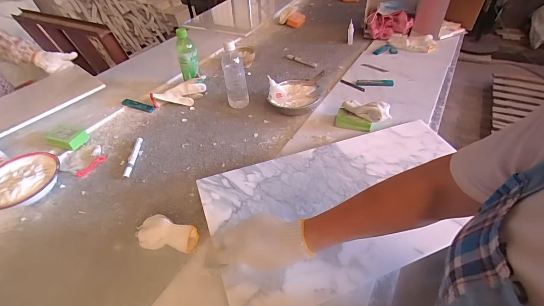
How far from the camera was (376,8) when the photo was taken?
116.8 centimetres

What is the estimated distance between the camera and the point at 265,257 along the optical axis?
40.4cm

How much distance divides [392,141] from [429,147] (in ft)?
0.29

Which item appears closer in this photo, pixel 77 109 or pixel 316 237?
pixel 316 237

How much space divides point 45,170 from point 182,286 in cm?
46.4

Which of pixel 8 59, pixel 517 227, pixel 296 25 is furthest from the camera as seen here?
pixel 296 25

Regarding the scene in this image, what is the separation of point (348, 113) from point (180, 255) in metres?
0.54

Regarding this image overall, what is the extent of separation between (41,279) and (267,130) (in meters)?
0.57

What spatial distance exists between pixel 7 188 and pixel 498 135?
35.29 inches

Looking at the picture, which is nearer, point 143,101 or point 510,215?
point 510,215

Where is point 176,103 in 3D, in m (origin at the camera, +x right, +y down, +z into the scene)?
(-0.305, -0.157, 0.896)

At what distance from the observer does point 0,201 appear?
0.60 m

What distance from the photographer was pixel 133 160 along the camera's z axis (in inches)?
28.00

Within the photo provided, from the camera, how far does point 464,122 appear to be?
6.462 ft

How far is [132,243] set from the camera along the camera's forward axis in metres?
0.55

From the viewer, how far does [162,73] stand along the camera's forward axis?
107.0cm

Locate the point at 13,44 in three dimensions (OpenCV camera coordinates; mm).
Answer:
(-936, -393, 1012)

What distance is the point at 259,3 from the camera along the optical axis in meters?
1.98

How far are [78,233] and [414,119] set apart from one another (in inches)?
33.61

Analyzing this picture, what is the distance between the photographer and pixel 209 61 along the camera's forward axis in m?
1.12

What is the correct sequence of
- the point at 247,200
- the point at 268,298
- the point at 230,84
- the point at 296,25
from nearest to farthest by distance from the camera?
the point at 268,298 < the point at 247,200 < the point at 230,84 < the point at 296,25

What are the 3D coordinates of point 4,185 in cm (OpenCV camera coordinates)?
(-60.2, 7.3, 63.0)
